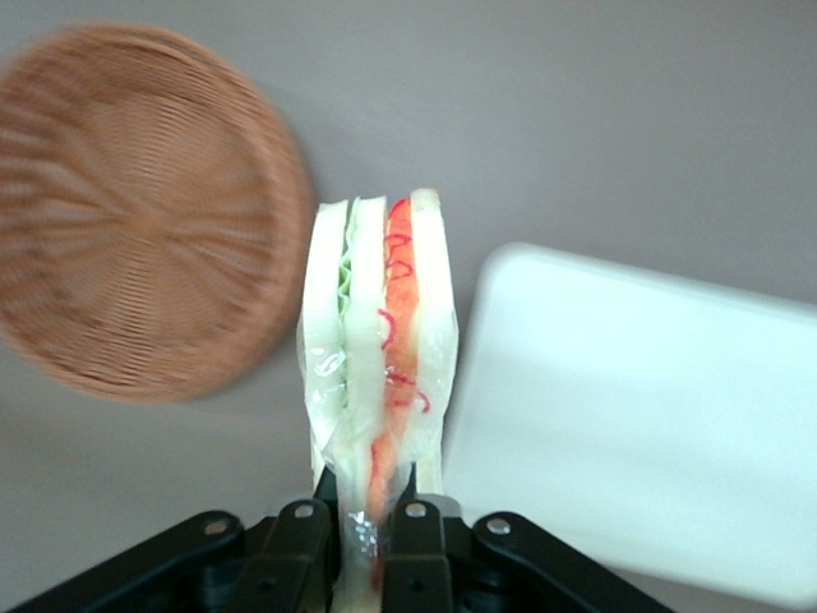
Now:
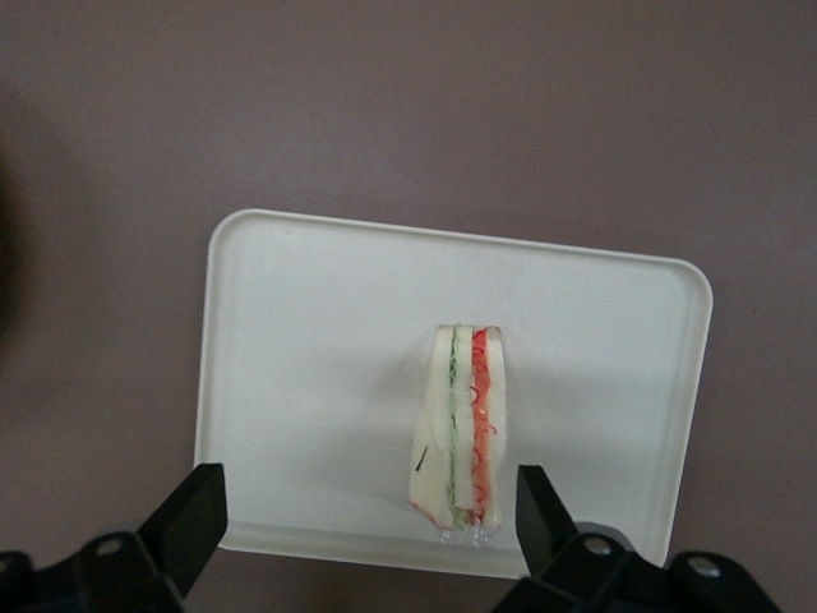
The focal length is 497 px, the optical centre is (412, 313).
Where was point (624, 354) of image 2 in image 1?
out of view
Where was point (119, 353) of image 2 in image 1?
hidden
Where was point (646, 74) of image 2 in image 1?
out of view
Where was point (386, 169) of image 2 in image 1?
[645, 223]
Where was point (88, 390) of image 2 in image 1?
hidden
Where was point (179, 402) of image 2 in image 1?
hidden
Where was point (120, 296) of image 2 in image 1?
hidden
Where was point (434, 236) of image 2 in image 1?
[677, 285]
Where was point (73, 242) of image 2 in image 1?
hidden
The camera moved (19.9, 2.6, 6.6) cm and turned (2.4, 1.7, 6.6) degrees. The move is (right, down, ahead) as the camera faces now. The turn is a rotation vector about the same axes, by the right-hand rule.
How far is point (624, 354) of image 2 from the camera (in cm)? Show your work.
In image 1: out of view, so can't triangulate
Depth ≈ 38.3 cm
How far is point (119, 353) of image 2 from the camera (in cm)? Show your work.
In image 1: hidden, so can't triangulate
Depth ≈ 38.3 cm
